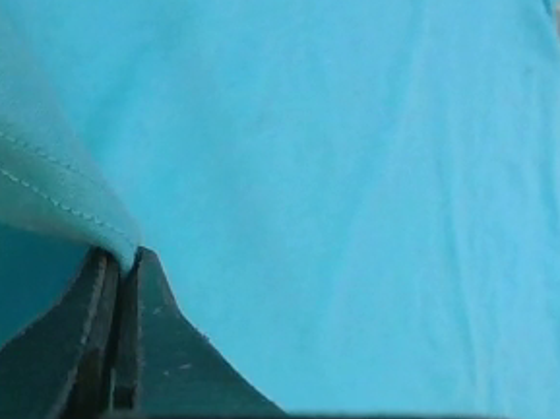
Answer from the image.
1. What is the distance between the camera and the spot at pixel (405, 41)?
37.7 centimetres from the camera.
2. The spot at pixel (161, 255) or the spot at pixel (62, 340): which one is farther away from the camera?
Farther: the spot at pixel (161, 255)
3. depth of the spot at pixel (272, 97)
Close to 32.2 centimetres.
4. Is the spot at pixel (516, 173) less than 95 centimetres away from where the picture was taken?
Yep
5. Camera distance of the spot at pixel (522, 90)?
Estimated at 45.4 centimetres.
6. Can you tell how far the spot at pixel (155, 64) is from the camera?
27.9 centimetres or so.
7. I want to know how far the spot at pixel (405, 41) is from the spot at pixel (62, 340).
That's roughly 31.2 centimetres.
